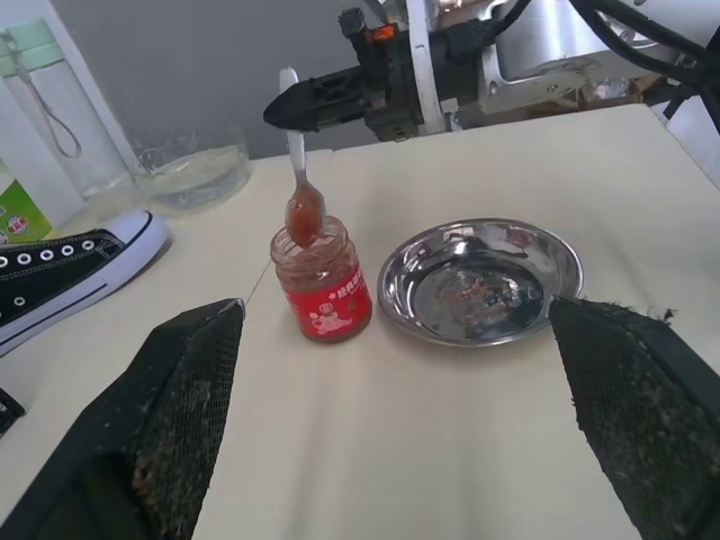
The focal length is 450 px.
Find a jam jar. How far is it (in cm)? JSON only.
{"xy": [321, 278], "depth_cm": 29.1}
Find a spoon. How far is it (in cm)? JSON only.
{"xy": [304, 213], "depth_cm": 28.3}
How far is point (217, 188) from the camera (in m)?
0.578
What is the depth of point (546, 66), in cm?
22.3
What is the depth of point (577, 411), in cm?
8.8
